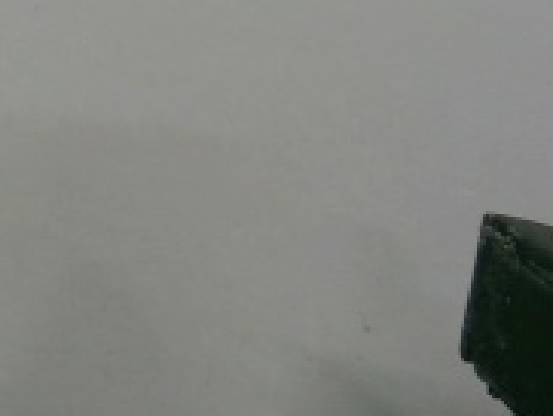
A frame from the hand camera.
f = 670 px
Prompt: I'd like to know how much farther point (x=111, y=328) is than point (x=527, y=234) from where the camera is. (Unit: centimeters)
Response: 3.5 cm

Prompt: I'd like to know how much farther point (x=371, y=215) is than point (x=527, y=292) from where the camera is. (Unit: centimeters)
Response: 6.8 cm

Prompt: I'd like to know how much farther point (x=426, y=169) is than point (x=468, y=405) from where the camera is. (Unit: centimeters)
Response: 3.3 cm

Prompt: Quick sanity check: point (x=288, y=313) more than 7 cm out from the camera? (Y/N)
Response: Y

